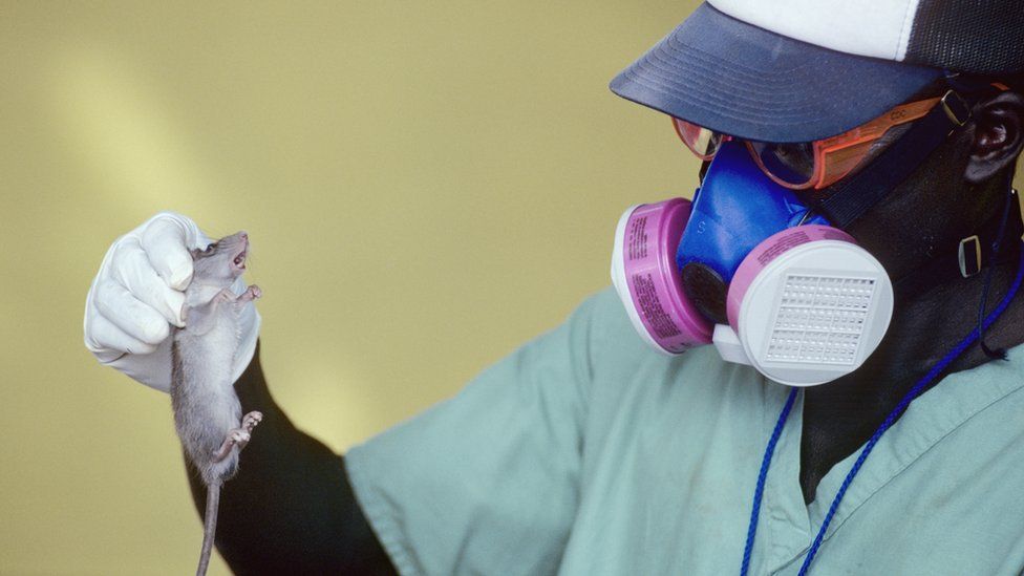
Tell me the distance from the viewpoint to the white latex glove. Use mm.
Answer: roughly 1120 mm
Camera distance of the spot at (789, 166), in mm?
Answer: roughly 1117 mm
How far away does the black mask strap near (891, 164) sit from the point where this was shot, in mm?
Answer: roughly 1114 mm
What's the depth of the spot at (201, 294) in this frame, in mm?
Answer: roughly 1123 mm
